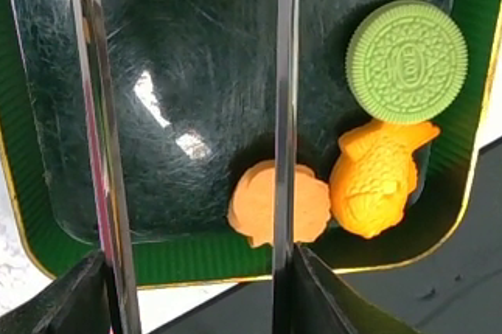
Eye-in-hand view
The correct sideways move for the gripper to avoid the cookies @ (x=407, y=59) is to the left.
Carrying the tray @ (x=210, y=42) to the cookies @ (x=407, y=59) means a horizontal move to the right in the frame.
